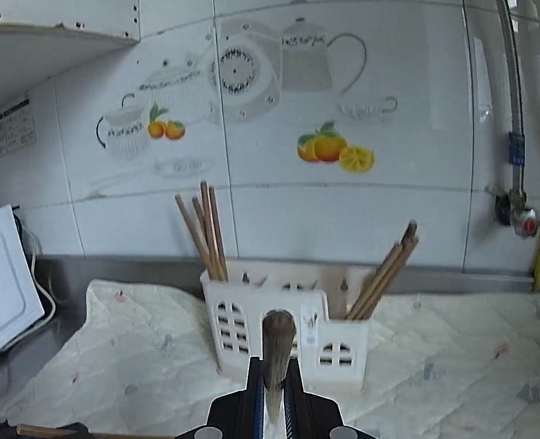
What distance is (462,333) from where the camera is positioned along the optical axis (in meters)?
0.416

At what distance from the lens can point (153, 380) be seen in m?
0.415

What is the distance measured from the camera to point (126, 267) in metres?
0.565

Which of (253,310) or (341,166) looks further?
(341,166)

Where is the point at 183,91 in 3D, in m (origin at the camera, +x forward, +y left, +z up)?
(0.472, 0.122, 0.189)

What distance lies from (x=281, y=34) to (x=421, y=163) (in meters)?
0.246

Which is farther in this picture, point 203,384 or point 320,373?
point 203,384

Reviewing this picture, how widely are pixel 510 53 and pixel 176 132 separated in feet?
1.506

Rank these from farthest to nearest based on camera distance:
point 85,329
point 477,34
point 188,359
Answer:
point 85,329, point 188,359, point 477,34

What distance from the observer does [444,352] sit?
416 millimetres

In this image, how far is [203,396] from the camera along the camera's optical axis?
386 millimetres

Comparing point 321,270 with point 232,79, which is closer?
point 321,270

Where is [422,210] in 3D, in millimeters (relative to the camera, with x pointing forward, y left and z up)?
(432, -200, 18)

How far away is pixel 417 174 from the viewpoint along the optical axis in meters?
0.421

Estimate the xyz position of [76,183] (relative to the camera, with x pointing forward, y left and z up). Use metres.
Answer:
(0.573, 0.352, 0.079)

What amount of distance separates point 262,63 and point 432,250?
33.7 cm

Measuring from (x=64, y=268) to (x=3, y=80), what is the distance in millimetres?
399

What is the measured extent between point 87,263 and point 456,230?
0.631 metres

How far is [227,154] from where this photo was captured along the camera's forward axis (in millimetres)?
484

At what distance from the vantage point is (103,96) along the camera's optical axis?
0.507 meters

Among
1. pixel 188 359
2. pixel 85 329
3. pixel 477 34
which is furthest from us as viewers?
pixel 85 329

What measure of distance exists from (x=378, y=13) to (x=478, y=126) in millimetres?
189

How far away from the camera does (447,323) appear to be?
1.377ft
